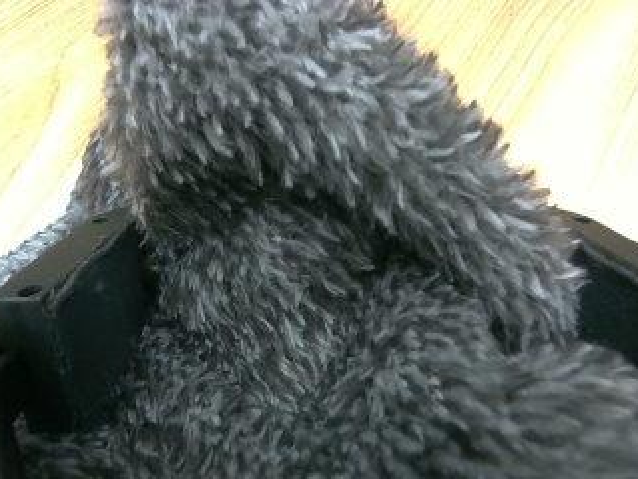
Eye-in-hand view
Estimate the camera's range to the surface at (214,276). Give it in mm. Estimated at 74 millimetres.
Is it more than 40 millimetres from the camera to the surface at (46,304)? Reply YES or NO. YES
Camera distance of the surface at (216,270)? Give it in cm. Somewhere near 7.4 centimetres.
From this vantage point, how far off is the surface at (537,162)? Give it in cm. 11.7 centimetres from the camera.
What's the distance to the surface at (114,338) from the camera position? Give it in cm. I'd estimate 7.2 centimetres.
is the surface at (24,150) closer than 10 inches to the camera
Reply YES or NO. YES
